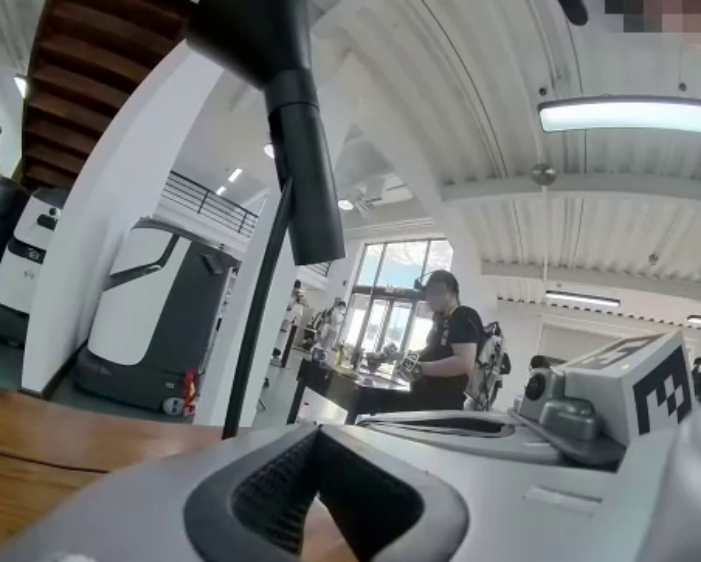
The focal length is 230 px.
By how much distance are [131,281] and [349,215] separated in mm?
7447

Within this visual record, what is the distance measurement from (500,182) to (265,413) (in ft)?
9.679

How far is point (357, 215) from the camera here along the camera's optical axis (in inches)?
306.46

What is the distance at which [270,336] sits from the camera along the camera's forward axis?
998mm

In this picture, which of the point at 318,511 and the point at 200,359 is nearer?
the point at 318,511

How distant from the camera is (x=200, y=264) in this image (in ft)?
3.764

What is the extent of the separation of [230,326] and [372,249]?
733.3cm

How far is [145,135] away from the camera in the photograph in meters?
0.909

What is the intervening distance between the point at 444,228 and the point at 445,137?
44.67 inches

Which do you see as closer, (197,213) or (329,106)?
(329,106)

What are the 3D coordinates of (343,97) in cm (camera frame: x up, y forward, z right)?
(115.9, 130.8, -1.1)

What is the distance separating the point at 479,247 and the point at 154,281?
384.4cm

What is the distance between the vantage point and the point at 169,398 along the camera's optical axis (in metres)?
0.974

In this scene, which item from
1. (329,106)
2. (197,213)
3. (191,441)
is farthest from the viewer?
(197,213)

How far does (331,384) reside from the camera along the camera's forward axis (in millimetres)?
1184

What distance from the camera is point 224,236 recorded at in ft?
18.889

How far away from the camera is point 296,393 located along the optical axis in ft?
4.328

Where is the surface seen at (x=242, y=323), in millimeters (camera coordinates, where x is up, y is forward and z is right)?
(-175, 908, -454)

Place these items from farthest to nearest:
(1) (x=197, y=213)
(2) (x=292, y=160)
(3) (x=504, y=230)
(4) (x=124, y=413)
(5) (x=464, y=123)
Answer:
(1) (x=197, y=213) > (3) (x=504, y=230) > (5) (x=464, y=123) > (4) (x=124, y=413) > (2) (x=292, y=160)

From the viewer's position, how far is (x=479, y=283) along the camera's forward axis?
4008 millimetres

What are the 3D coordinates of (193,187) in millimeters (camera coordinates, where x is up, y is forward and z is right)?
(2817, 5633, -4353)

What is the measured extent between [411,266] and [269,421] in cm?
618.1

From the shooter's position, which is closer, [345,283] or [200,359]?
[200,359]
